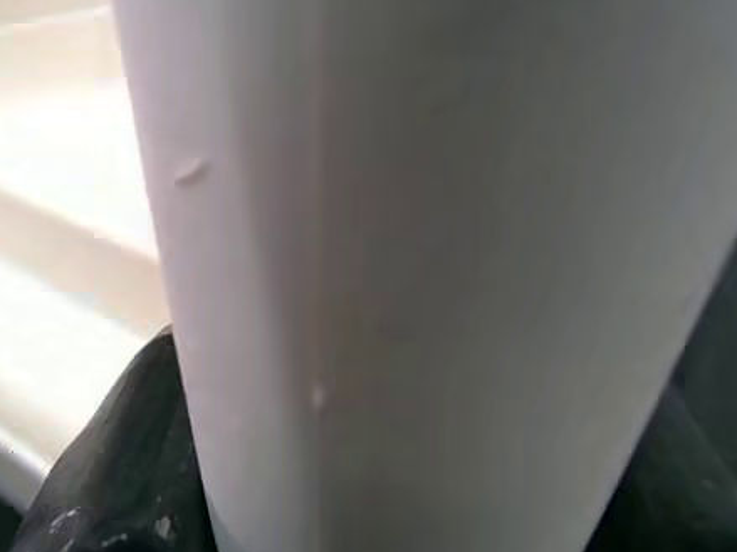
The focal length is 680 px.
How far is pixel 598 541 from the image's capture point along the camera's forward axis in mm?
63

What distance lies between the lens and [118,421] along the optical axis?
2.46 inches

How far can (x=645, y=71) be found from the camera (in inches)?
1.91

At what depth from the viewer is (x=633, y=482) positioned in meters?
0.06

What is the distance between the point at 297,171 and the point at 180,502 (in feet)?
0.10

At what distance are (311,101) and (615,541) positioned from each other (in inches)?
1.80

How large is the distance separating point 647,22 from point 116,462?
54mm

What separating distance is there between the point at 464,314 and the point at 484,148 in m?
0.01

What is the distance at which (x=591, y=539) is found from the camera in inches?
2.50

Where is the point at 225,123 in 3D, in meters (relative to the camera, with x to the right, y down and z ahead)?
(-0.011, -0.011, 0.050)

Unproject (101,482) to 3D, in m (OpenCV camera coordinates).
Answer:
(-0.023, 0.018, 0.057)

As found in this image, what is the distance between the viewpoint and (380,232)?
5.2 centimetres

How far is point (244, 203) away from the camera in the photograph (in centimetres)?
5.3

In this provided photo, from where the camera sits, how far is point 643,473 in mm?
61

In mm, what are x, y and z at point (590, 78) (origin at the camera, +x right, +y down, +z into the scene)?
(15, -14, 48)

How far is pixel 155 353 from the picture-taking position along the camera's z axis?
2.84 inches
